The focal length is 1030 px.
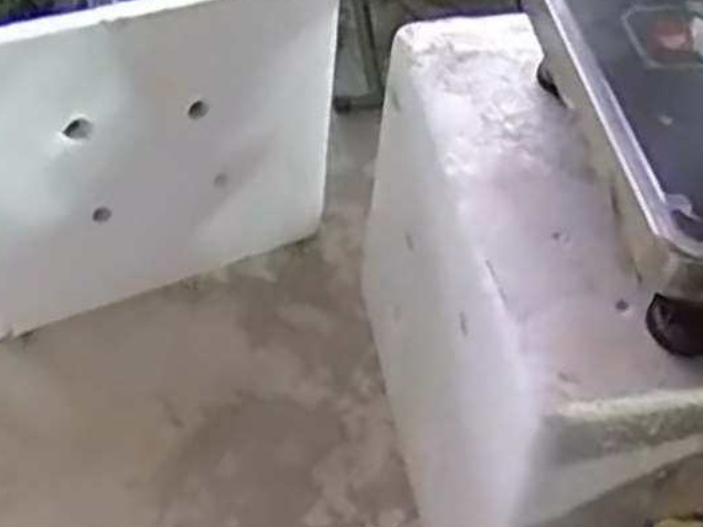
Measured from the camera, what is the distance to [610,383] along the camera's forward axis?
570 millimetres

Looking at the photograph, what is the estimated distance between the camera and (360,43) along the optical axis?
1.319 meters

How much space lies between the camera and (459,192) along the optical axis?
2.205 ft

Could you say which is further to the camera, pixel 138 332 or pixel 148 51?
pixel 138 332

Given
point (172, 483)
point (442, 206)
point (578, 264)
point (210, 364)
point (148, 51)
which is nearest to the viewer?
point (578, 264)

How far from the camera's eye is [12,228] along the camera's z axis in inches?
33.81

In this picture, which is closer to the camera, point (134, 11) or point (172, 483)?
point (134, 11)

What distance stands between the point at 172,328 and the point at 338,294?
17.3 centimetres

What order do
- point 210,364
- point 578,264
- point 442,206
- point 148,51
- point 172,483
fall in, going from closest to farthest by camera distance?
point 578,264, point 442,206, point 148,51, point 172,483, point 210,364

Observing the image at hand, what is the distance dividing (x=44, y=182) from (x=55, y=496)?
24.9 centimetres

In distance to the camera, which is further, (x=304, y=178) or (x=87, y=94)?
(x=304, y=178)

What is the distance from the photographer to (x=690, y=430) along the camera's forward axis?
581mm

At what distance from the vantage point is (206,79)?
2.761 feet

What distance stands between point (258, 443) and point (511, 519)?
331mm

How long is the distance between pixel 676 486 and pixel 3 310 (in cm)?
58.5

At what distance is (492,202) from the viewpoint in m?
0.661

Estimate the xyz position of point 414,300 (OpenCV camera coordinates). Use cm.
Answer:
(4.9, 2.9, 81.1)

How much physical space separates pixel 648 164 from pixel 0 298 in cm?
59.2

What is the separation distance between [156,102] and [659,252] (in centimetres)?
47.3

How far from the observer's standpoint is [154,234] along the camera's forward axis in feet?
3.111

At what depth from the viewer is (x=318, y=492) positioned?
34.15 inches

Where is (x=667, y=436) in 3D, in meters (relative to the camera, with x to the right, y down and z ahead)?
(0.177, 0.096, 0.580)

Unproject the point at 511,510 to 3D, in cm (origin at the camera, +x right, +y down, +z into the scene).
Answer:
(9.5, 14.5, 62.2)
